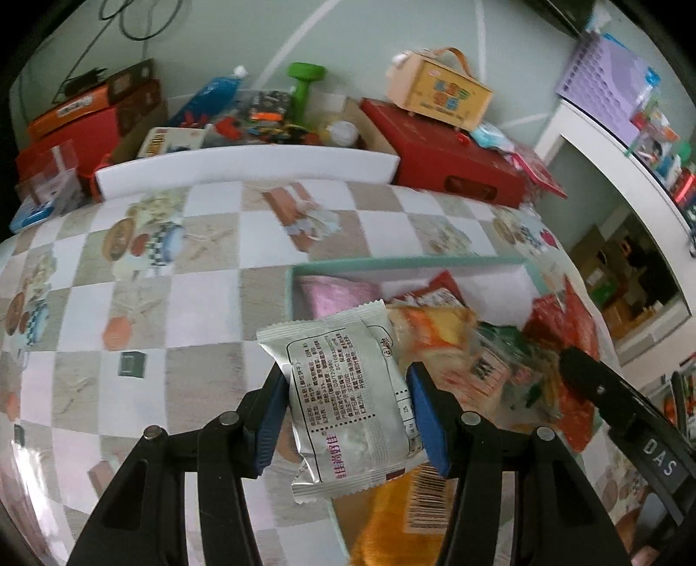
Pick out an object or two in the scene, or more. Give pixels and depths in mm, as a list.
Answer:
- silver packet (348, 392): 94 mm
- checkered cloth (209, 266): 203 mm

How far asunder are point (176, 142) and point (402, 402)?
1.440ft

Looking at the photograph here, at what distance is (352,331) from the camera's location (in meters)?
0.107

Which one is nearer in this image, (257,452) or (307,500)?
(257,452)

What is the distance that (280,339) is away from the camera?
0.103 metres

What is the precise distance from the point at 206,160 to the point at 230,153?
0.097 feet

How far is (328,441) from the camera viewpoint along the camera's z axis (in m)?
0.089

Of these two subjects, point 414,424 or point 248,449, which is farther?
point 414,424

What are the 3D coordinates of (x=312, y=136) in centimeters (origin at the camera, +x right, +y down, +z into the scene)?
(-5.8, -27.8, 39.3)

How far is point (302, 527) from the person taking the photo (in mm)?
119

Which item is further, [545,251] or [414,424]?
[545,251]

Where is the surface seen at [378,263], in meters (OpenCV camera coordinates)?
(0.026, -0.029, 0.214)

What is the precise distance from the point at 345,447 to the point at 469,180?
484 mm

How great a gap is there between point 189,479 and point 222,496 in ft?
0.403

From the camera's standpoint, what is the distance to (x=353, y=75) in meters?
0.422

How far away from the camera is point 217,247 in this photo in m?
0.213

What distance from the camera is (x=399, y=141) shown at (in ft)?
1.196

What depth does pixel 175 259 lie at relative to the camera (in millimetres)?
197
